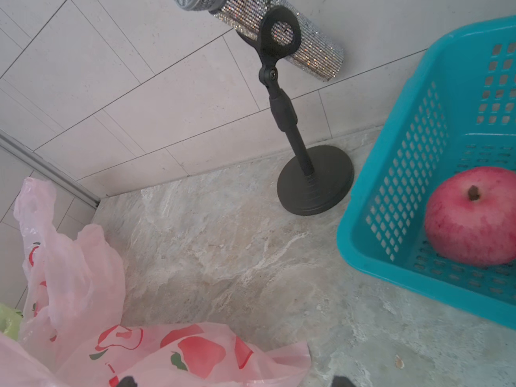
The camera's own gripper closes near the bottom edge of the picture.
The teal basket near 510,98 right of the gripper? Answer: yes
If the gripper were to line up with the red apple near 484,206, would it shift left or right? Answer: right
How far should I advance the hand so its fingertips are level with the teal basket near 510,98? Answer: 9.6 in
